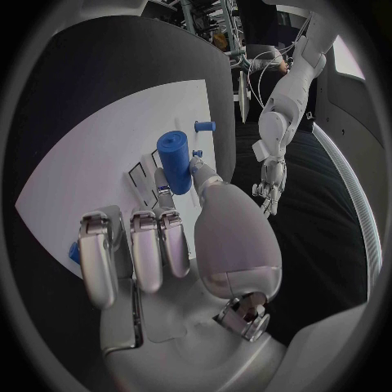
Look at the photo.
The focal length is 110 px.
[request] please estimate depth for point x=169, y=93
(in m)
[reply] 0.154
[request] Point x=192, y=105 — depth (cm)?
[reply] 21.0
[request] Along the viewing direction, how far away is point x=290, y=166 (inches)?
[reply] 47.9
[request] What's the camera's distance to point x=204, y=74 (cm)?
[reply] 24.0
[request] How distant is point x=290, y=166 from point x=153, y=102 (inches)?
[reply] 72.7
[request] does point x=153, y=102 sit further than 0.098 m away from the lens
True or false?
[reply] True
